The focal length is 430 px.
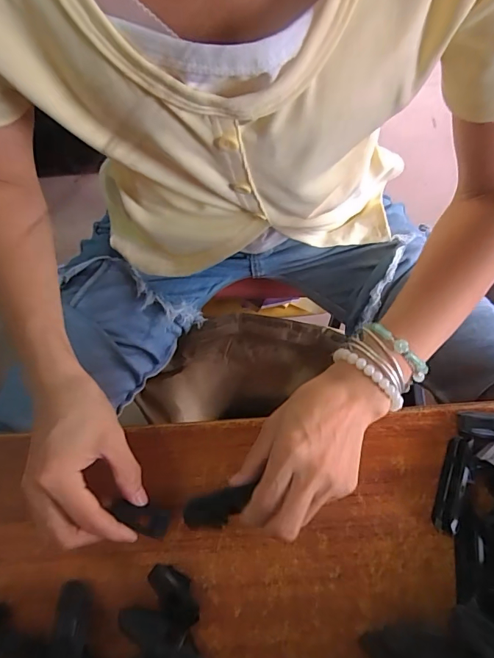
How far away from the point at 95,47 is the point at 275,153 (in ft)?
0.364

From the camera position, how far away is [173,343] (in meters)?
0.547

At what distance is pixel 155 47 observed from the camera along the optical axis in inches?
8.13

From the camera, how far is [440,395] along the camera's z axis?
46.2 cm

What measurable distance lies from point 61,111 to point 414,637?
40.2cm

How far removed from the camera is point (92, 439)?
0.288 metres

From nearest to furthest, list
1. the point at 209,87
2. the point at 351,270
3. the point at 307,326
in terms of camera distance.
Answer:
the point at 209,87 < the point at 351,270 < the point at 307,326

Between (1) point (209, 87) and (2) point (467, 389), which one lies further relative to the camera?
(2) point (467, 389)

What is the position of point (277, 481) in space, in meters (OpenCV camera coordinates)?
(0.020, 0.099, 0.278)

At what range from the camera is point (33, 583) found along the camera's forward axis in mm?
311

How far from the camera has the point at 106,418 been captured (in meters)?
0.301

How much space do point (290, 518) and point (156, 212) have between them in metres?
0.308

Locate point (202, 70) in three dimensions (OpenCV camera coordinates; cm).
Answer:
(-2.2, -12.6, 20.8)

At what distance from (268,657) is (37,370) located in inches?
10.40

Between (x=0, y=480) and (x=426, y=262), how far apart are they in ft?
1.243

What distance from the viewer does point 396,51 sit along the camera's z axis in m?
0.215

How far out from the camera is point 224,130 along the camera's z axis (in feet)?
0.814

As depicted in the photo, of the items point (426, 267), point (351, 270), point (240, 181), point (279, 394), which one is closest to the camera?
point (240, 181)

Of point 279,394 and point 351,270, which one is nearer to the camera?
point 351,270

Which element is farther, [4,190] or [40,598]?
[4,190]

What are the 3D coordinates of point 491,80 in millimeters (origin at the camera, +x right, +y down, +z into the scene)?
(140, -143, 245)

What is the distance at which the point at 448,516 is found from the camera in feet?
1.067

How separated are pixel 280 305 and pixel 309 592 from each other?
43.1 cm
